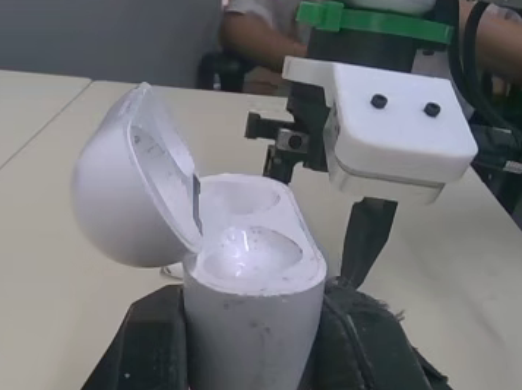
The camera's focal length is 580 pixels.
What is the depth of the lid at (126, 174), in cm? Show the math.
Actual size ~ 2.2 cm
Edge pixels: (99, 125), (174, 262)
Size in the image = sqrt((174 - 99)**2 + (262 - 125)**2) = 156 px
Depth = focal length * actual size / size in the image = 580 * 2.2 / 156 = 8.2 cm
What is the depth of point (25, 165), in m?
0.42
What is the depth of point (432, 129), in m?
0.19
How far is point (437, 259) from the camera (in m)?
0.35
